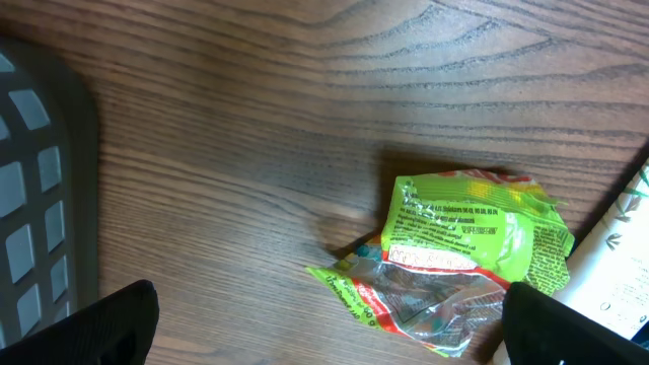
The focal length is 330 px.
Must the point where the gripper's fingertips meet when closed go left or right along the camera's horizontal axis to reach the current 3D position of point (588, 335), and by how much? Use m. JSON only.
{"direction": "right", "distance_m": 0.053}

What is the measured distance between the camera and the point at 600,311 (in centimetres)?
20.7

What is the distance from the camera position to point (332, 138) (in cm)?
20.0

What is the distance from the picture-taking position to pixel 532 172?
0.656ft

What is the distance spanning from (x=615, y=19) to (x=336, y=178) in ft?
0.55

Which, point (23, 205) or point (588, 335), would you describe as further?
point (23, 205)

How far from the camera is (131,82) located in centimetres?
19.6

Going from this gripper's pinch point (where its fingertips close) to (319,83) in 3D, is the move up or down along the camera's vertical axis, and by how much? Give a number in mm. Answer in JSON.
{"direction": "up", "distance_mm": 91}

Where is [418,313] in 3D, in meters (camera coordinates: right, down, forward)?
(0.055, 0.078, 0.195)

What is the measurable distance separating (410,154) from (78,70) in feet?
0.68

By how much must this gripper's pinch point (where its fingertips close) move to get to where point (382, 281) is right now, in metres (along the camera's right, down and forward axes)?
(0.036, 0.026, 0.107)

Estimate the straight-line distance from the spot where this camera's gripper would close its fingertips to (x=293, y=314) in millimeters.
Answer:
180

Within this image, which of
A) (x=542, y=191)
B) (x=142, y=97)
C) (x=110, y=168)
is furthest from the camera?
(x=110, y=168)

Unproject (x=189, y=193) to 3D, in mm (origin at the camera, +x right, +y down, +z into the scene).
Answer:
(-93, 6, 223)

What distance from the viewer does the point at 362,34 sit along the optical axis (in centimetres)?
17.6

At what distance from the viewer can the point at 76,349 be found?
0.07m

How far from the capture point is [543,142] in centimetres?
19.2

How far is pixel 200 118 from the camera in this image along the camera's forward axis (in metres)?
0.20

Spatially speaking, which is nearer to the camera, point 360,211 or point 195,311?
point 360,211

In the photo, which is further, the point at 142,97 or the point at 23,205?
the point at 142,97

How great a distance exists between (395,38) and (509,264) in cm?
13.2

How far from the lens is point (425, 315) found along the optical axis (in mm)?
194

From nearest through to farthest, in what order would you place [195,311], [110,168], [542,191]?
[542,191], [110,168], [195,311]

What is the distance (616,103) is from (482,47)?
8.3cm

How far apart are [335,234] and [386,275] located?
0.05m

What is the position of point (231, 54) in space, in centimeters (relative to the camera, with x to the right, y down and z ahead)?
(-5.3, -7.3, 18.5)

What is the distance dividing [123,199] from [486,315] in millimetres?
251
